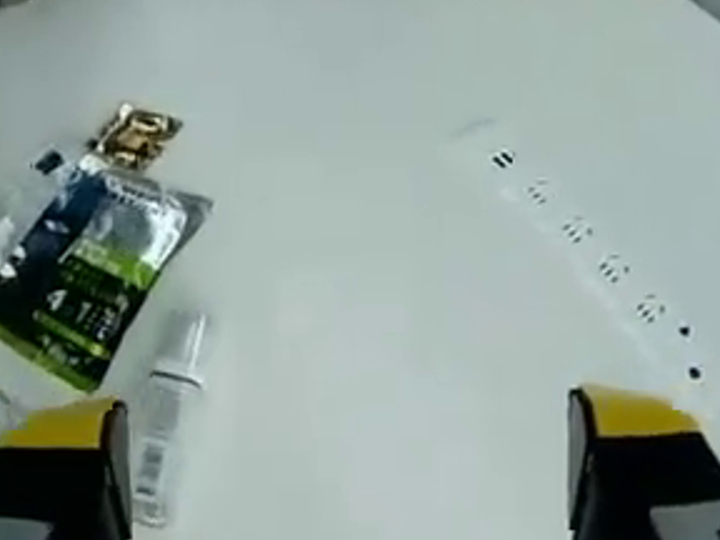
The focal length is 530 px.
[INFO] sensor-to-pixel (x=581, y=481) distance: 3.5 in
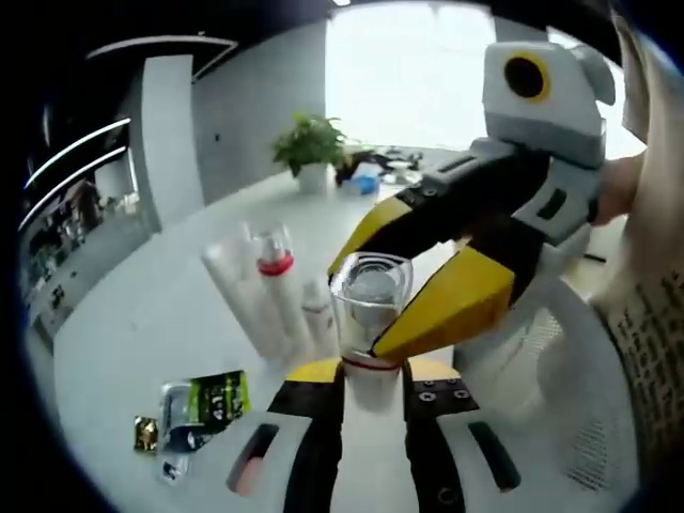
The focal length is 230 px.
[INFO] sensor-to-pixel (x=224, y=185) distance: 103.6 in
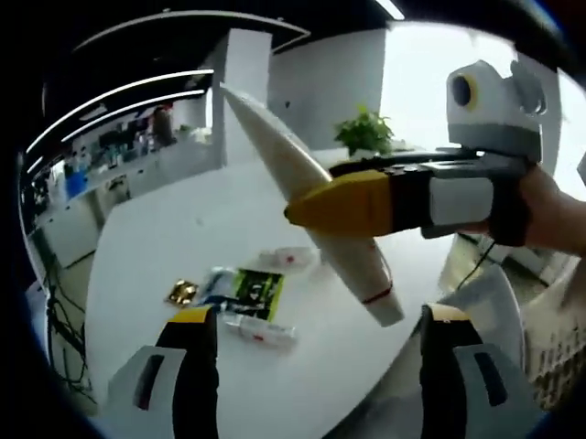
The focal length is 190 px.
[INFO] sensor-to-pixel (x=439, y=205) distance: 2.6 in
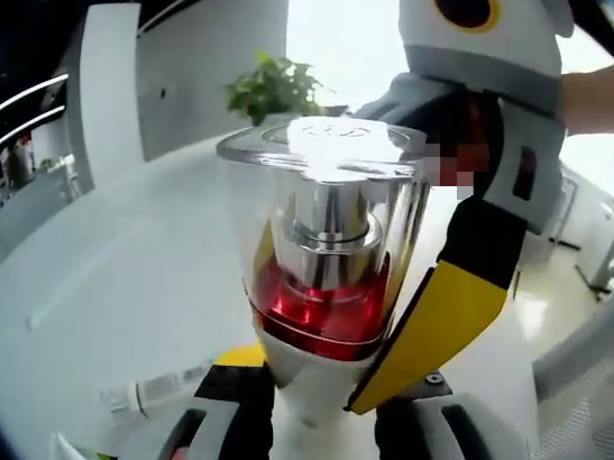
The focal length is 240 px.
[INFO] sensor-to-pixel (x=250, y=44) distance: 69.0 in
